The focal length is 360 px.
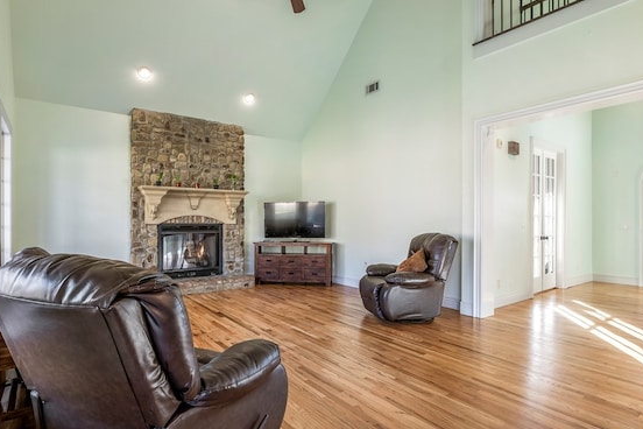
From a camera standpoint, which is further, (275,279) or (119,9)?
(275,279)

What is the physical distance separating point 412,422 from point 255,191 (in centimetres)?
567

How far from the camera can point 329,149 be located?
7.00m

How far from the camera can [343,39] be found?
6.27 metres

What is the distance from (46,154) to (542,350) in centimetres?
660

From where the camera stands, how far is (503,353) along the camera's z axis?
3.23 meters

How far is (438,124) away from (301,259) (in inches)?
124

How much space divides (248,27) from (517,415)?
5577 millimetres

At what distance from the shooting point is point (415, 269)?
430 centimetres

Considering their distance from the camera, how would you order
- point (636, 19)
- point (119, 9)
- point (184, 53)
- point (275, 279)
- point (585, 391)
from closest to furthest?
point (585, 391) < point (636, 19) < point (119, 9) < point (184, 53) < point (275, 279)

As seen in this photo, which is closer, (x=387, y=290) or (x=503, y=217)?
(x=387, y=290)

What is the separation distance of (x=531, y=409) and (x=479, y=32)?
13.5ft

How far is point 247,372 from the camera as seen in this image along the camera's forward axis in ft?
4.78

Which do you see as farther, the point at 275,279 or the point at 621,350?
the point at 275,279

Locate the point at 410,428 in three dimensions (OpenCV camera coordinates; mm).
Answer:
(497, 1204, 2047)

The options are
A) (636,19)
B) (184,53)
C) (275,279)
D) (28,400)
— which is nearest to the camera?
(28,400)

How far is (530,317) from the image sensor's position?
176 inches

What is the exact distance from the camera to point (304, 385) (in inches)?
100

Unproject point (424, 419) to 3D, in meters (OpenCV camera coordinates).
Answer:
(0.60, 1.20, 2.14)

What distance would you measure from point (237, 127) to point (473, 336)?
5311 mm

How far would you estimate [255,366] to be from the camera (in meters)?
1.51

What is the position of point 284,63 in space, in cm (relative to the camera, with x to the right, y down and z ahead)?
(-64, -256, 618)

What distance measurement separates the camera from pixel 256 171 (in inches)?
284
